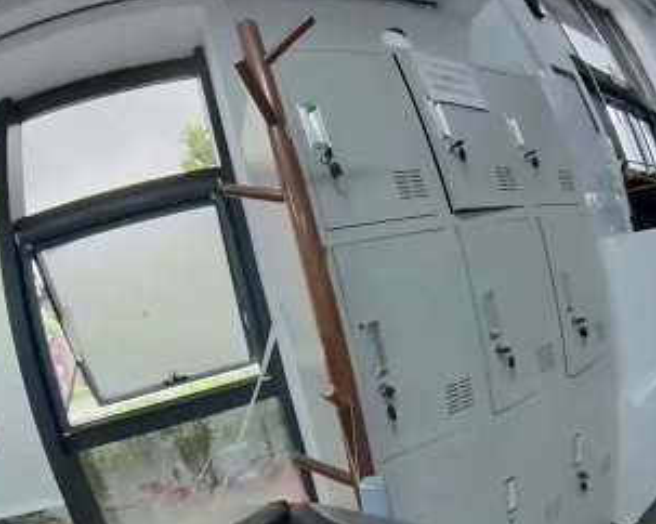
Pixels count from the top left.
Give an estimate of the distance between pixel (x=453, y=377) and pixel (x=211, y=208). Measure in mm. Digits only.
1145

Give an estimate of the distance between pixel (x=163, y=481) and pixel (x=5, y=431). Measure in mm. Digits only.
706

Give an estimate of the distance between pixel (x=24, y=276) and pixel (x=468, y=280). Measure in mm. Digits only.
1496

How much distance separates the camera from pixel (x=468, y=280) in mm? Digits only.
700

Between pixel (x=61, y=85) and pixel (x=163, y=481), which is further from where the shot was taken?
pixel (x=61, y=85)

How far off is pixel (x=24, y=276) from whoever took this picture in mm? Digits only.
973

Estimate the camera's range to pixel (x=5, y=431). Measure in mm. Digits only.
796

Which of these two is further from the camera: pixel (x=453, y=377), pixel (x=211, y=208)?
pixel (x=211, y=208)

